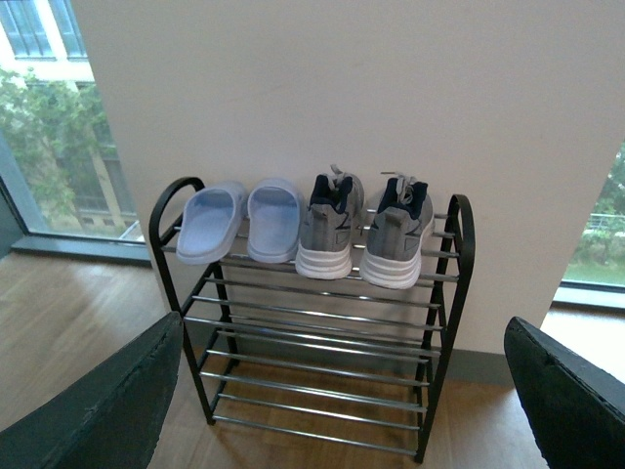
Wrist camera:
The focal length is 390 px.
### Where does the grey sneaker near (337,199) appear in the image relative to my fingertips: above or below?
In the image, the grey sneaker near (337,199) is above the fingertips.

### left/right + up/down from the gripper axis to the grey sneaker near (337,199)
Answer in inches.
Go 1.0 in right and 6.0 in down.

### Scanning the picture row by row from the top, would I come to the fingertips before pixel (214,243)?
No.

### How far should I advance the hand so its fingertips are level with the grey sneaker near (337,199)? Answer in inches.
16.3 in ahead.

